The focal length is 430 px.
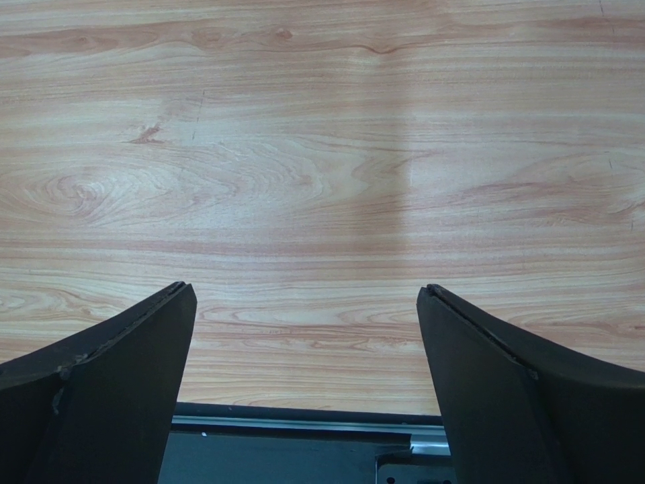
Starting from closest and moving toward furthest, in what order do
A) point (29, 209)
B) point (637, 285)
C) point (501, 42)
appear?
point (501, 42), point (637, 285), point (29, 209)

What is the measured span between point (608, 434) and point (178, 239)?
0.926 ft

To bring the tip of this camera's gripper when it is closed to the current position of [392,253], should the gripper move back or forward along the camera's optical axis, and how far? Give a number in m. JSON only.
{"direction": "forward", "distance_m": 0.140}

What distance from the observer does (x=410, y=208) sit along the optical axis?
0.924 feet

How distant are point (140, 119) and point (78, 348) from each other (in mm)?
232

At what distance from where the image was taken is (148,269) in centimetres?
30.9

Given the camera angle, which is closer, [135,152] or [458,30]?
[458,30]

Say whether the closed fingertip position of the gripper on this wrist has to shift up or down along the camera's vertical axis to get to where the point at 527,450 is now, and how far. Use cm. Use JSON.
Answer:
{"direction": "down", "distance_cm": 2.0}

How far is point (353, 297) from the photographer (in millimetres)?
300

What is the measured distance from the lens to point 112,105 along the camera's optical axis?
0.282 metres

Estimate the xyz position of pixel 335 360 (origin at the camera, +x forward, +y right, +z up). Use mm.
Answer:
(313, 9, -85)

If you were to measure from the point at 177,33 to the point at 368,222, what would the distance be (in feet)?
0.562

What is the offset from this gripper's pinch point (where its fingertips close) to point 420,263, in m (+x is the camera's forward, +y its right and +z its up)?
(0.140, 0.072, 0.003)

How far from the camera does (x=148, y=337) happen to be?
4.24 inches

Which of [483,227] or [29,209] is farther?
[29,209]

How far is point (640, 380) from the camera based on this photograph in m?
0.068

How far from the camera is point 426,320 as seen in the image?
0.142 meters

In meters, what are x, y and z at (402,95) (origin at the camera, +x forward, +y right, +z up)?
(0.265, 0.048, 0.089)

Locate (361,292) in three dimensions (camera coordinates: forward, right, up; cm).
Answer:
(29.9, 2.6, -3.5)

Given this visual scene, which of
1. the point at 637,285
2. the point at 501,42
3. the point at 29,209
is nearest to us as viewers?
the point at 501,42

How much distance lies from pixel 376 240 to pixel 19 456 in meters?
0.243

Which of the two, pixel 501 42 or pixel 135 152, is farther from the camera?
pixel 135 152

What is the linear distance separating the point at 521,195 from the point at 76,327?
332mm

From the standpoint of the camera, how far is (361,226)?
0.287m

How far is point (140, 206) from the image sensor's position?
298 millimetres

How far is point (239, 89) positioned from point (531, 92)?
0.579 ft

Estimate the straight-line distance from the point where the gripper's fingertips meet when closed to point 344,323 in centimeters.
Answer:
16.2
